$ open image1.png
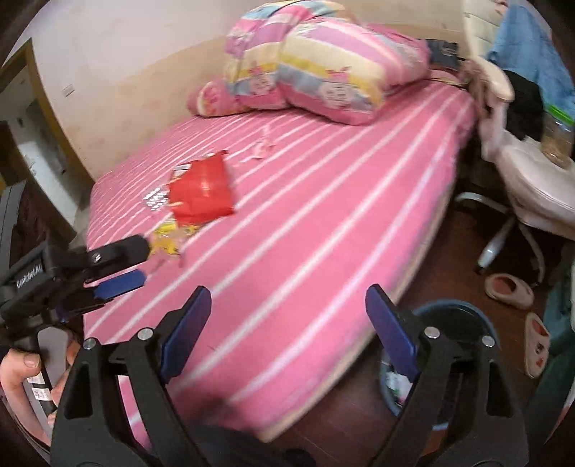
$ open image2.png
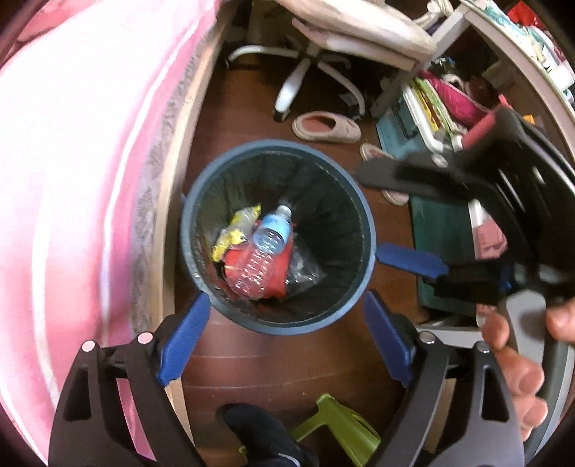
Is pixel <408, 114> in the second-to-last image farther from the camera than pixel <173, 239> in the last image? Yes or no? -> yes
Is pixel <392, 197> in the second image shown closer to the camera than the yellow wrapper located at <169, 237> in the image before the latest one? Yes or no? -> no
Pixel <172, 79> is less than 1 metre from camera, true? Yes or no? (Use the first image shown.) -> no
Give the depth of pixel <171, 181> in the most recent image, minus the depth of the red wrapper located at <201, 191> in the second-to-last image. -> -0.095 metres
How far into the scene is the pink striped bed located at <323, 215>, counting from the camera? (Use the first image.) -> 0.335 metres
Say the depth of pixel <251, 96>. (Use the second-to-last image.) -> 0.661 metres
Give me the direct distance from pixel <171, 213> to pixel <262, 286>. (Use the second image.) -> 0.200 metres
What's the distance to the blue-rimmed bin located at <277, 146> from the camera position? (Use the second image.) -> 0.309 metres
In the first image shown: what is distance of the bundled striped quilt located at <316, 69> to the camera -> 0.467 metres
